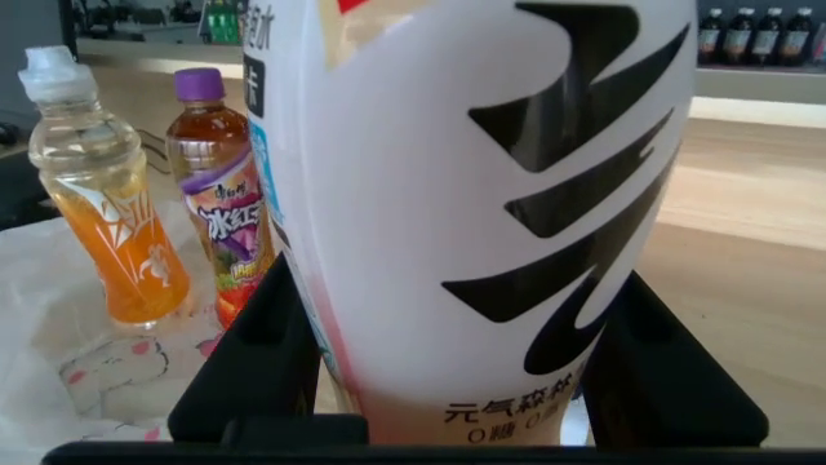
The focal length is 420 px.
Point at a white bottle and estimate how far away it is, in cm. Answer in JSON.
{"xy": [466, 137], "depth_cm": 5.3}
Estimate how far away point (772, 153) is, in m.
0.411
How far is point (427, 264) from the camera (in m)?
0.061
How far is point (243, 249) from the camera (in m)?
0.322
